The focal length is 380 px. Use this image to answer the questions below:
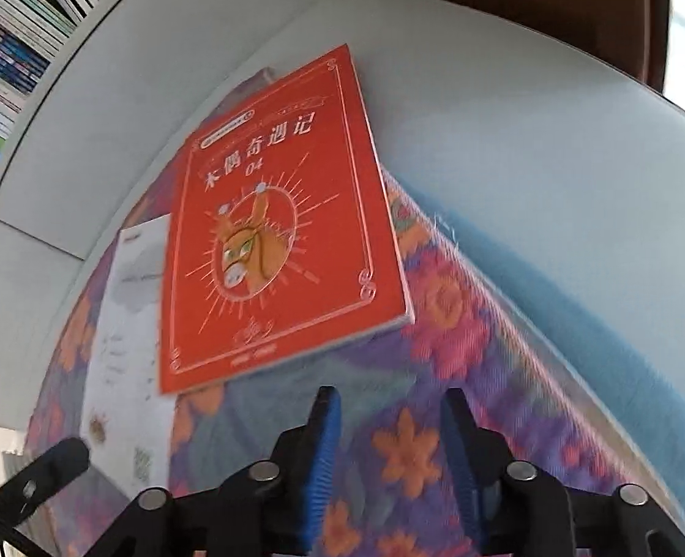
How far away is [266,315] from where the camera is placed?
0.619 feet

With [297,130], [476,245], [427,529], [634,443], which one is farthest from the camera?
[297,130]

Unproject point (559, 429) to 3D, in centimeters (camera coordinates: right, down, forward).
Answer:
(7.4, 5.2, 10.7)

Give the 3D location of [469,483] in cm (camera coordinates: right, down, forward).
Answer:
(2.7, 4.5, 7.0)

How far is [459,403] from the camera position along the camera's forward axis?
102mm

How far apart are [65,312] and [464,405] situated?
548 mm

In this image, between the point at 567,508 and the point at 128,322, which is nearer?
the point at 567,508

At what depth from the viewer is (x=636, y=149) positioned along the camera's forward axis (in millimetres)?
129

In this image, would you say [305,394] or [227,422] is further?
[227,422]

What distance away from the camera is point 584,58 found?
0.159 m

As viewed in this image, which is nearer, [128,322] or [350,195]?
[350,195]

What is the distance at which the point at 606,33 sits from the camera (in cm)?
13.2

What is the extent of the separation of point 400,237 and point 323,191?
0.181ft

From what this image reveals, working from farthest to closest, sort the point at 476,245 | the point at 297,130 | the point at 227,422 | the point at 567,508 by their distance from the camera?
the point at 297,130 → the point at 227,422 → the point at 476,245 → the point at 567,508

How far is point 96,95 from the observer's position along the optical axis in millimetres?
324

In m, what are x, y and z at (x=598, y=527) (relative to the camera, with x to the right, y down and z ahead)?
(0.053, 0.053, 0.053)

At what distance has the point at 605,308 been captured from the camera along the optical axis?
118mm

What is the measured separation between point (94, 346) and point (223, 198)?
0.208 metres

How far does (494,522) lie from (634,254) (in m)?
0.120

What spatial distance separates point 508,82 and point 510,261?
11.4 cm

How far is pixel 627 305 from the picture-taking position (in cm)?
11.3

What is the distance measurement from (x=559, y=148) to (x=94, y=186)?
1.609 feet

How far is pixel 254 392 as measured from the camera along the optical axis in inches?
7.18
